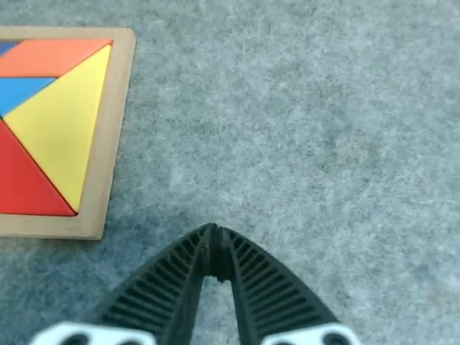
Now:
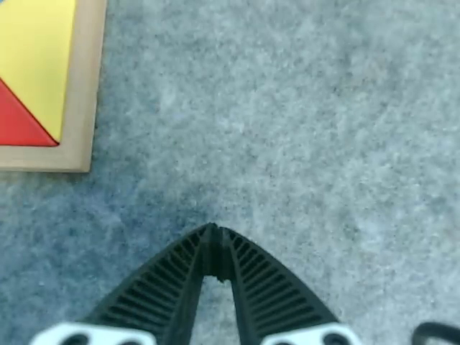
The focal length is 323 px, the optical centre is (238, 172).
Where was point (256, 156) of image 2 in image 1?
[254, 225]
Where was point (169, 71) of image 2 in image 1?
[179, 150]
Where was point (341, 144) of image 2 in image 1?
[330, 215]
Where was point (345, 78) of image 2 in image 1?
[331, 157]
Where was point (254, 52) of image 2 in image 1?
[252, 134]
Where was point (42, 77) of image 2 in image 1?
[67, 154]
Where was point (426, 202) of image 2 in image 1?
[410, 269]
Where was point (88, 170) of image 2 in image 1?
[100, 237]
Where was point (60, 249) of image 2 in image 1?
[69, 314]
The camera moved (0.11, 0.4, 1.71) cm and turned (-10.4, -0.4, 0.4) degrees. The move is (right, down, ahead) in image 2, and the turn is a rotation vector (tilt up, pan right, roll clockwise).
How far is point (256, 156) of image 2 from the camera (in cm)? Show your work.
In image 1: (254, 225)
Lens distortion: small
With the camera's turn undone = (254, 225) rotated by (10.4, 0.4, -0.4) degrees = (256, 166)
Parallax in y = 166 - 156 = 10 px
Pixels from centre = 166 - 172 = -6 px
Depth = (focal length × move down - pixels from centre × move ahead) / parallax = (323 × 0.4 - (-6) × 1.71) / 10 = (129.2 - (-10.26)) / 10 = 139.46 / 10 = 13.9 cm
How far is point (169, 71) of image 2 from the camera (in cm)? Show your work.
In image 1: (179, 150)
Lens distortion: small
With the camera's turn undone = (179, 150) rotated by (10.4, 0.4, -0.4) degrees = (179, 90)
Parallax in y = 90 - 71 = 19 px
Pixels from centre = 90 - 172 = -82 px
Depth = (focal length × move down - pixels from centre × move ahead) / parallax = (323 × 0.4 - (-82) × 1.71) / 19 = (129.2 - (-140.22)) / 19 = 269.42 / 19 = 14.2 cm
